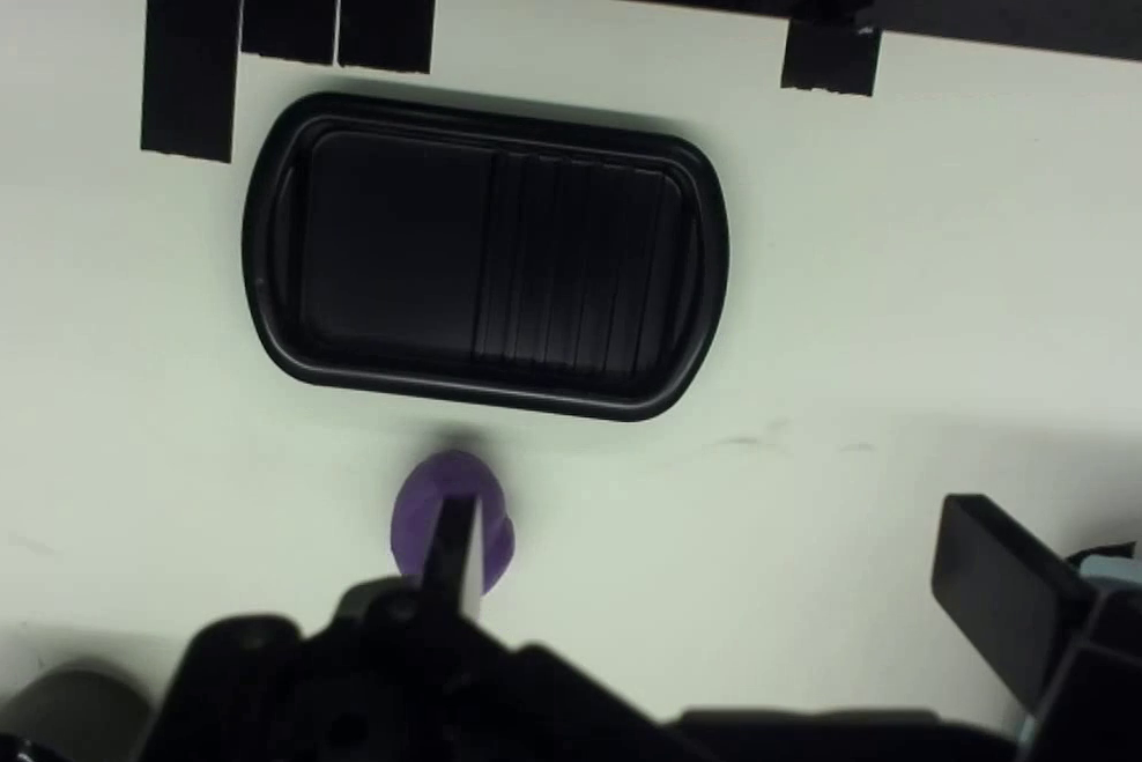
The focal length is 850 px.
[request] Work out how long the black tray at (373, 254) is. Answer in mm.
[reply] ~265 millimetres
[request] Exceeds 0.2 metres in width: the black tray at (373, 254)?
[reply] No
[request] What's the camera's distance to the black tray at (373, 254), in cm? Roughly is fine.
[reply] ~48 centimetres
